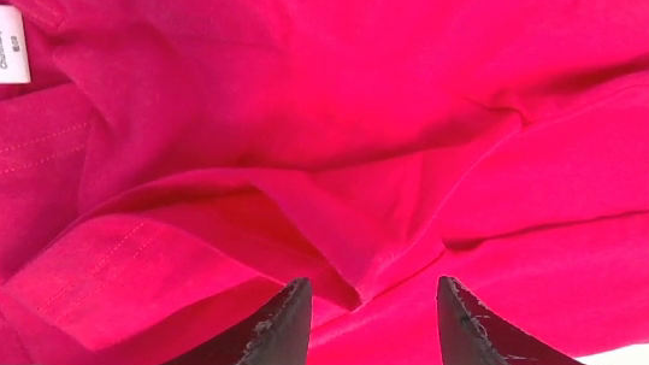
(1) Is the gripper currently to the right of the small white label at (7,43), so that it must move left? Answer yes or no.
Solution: yes
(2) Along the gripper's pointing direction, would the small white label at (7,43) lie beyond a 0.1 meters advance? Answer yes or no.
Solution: no
